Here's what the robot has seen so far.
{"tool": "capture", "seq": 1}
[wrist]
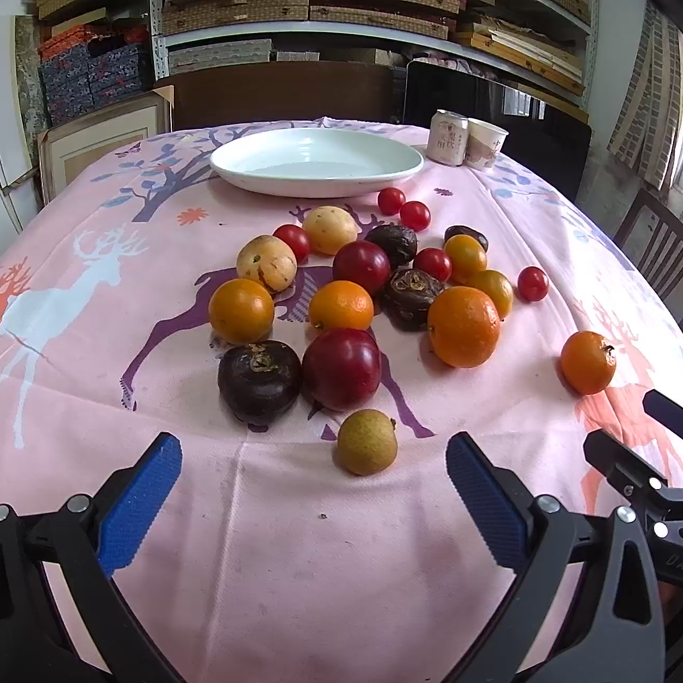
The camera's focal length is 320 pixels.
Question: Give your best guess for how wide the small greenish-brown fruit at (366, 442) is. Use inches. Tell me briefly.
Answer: Looks like 1.0 inches.

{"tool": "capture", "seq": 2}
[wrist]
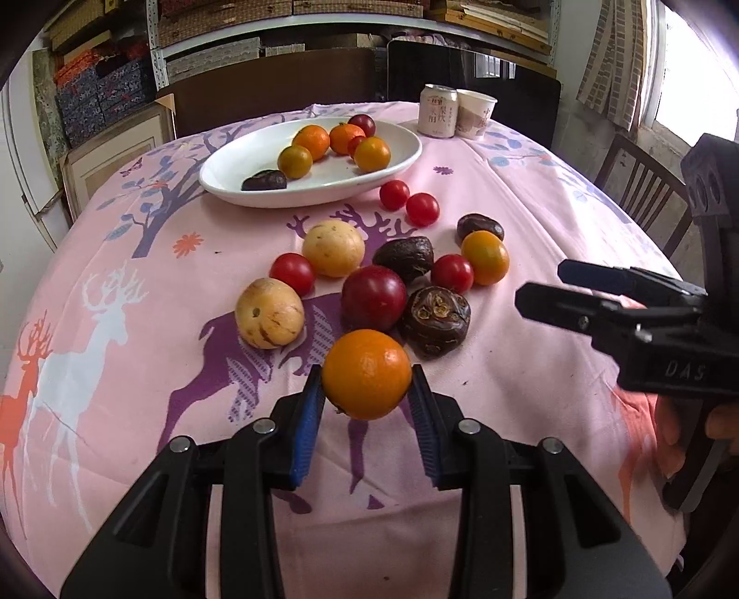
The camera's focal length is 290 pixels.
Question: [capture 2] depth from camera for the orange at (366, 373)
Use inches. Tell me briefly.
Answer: The depth is 3.9 inches.

